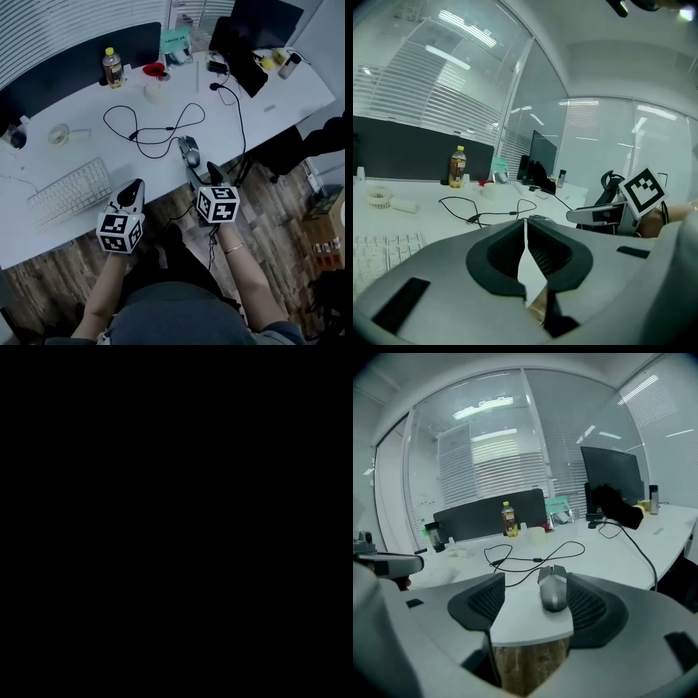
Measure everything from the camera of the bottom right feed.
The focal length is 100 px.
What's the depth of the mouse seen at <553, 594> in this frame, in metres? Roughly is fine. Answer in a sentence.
In camera coordinates, the mouse seen at <553, 594> has a depth of 0.15 m.
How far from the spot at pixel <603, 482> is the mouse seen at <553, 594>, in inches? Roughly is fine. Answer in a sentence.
The 3D distance between the mouse seen at <553, 594> and the spot at pixel <603, 482> comes to 26 in.
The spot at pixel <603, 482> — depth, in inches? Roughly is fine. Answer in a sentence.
In this image, the depth of the spot at pixel <603, 482> is roughly 19 in.
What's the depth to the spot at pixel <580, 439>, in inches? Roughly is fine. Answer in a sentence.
From where the picture was taken, the spot at pixel <580, 439> is about 23 in away.
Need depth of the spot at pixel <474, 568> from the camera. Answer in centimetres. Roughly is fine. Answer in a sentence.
The distance between the lens and the spot at pixel <474, 568> is 33 cm.
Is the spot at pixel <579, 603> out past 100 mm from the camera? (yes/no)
no
